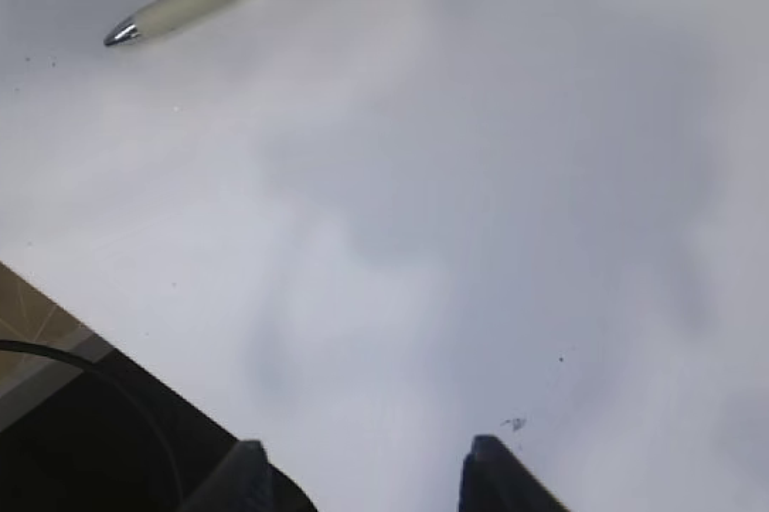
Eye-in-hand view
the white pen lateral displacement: Left by 8.1 centimetres
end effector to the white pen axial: 19.9 centimetres
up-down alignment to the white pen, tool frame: Up by 6.2 centimetres
